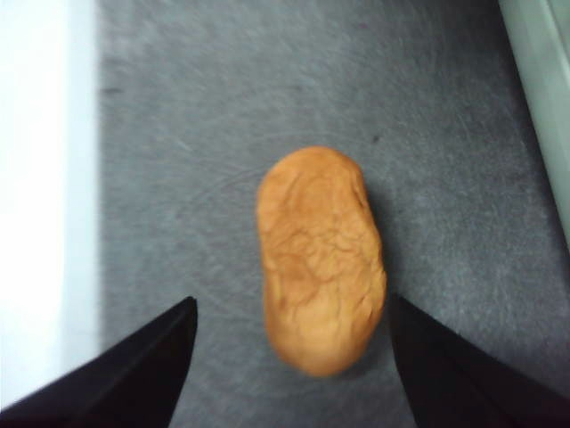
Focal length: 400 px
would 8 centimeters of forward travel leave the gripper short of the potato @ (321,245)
no
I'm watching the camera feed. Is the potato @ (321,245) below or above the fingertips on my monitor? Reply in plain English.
In the camera image, the potato @ (321,245) is above the fingertips.
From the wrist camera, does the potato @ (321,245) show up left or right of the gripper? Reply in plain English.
The potato @ (321,245) is positioned to the gripper's right.
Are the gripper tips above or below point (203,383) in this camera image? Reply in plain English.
The gripper tips appear above point (203,383) in the camera image.
